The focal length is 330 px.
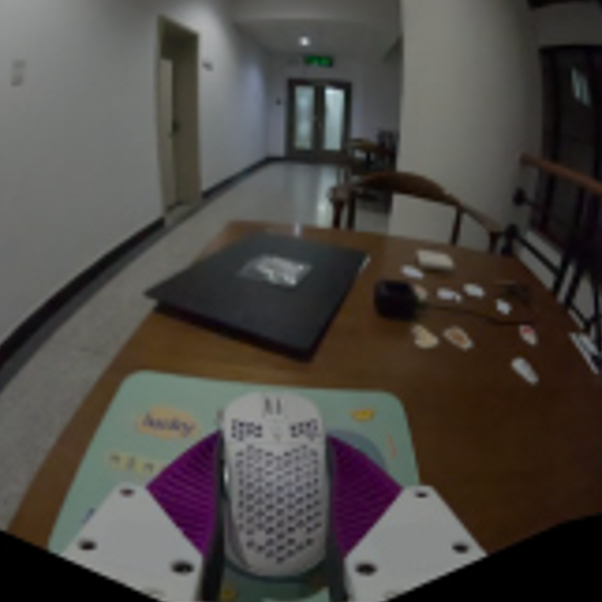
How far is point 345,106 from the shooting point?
5.908 meters

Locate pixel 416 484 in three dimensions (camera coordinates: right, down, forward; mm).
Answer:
(92, 137, 210)

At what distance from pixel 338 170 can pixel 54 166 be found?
5.776m

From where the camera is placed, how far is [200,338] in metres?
0.346

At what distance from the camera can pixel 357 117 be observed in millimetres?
5989

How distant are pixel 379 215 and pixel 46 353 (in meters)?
3.653

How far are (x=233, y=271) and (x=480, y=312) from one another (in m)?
0.374

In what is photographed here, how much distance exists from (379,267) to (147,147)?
2.563m

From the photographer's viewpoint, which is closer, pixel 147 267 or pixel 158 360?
pixel 158 360

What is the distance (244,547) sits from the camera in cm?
10.1

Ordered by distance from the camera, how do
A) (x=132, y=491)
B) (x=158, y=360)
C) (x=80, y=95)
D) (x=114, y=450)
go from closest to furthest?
(x=132, y=491) < (x=114, y=450) < (x=158, y=360) < (x=80, y=95)

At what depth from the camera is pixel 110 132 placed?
1.772 metres

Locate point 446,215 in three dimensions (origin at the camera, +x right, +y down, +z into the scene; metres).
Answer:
(0.776, -0.460, 1.571)

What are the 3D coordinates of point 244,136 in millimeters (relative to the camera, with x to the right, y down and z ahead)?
(-870, -2734, 4873)

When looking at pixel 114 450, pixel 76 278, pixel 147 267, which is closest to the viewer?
pixel 114 450

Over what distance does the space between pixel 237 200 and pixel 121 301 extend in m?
2.440

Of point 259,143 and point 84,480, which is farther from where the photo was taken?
point 259,143

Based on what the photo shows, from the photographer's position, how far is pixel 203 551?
6.5 centimetres

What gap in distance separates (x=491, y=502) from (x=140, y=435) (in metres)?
0.295

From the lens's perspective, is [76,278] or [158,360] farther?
[76,278]

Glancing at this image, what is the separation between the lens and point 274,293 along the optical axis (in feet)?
1.371

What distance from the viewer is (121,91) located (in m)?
1.726

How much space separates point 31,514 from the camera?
136 mm
